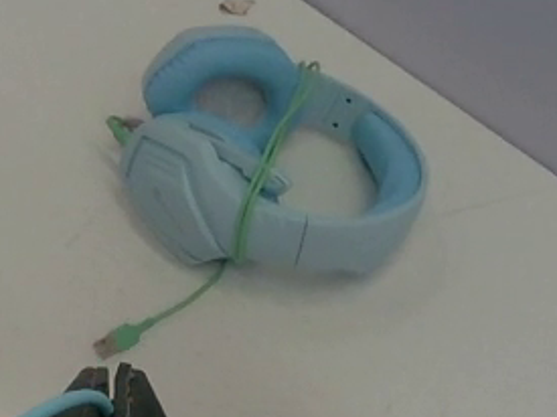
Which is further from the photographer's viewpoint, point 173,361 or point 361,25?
point 361,25

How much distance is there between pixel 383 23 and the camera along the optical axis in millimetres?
694

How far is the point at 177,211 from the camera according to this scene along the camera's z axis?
0.51 m

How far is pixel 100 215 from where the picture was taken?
572 millimetres

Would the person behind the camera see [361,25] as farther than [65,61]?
Yes

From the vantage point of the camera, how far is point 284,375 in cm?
51.3

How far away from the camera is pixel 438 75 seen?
681 millimetres

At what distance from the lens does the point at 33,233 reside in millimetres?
556

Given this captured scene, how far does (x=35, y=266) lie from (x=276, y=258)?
0.564 ft

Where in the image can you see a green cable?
(187, 296)

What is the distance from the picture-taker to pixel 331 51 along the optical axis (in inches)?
27.76

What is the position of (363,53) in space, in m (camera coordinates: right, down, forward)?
(0.068, -0.129, 0.707)

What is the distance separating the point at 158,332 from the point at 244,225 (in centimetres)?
9.6

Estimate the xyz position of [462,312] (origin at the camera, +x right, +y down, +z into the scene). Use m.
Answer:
(0.123, 0.072, 0.559)

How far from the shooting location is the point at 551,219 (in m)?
0.62

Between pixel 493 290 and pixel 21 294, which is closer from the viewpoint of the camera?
pixel 21 294

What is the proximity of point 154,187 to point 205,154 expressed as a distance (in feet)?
0.15

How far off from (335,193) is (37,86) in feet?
0.85
